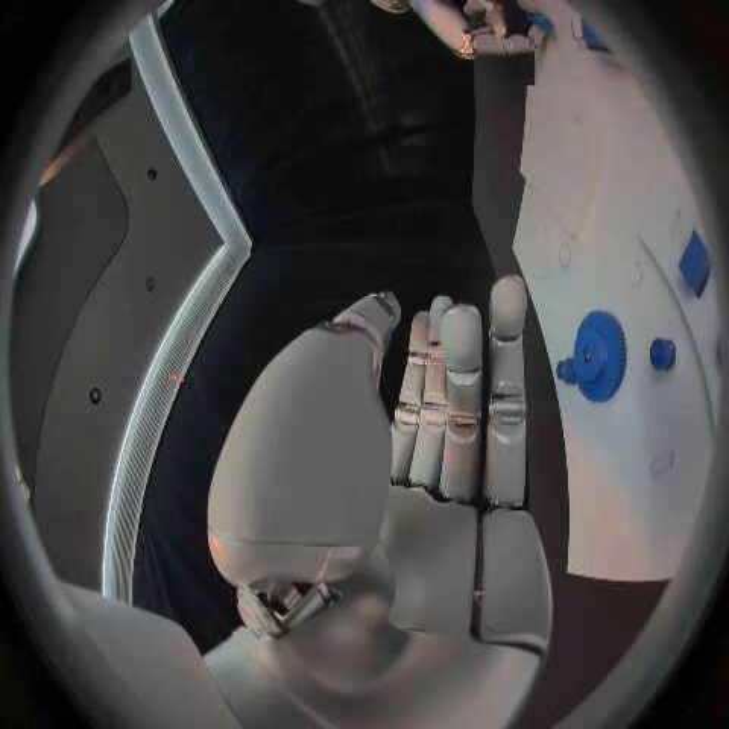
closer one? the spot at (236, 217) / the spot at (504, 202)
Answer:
spot at (504, 202)
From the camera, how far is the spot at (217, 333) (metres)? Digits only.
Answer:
1.178
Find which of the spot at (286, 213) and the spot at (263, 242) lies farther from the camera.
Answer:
spot at (263, 242)
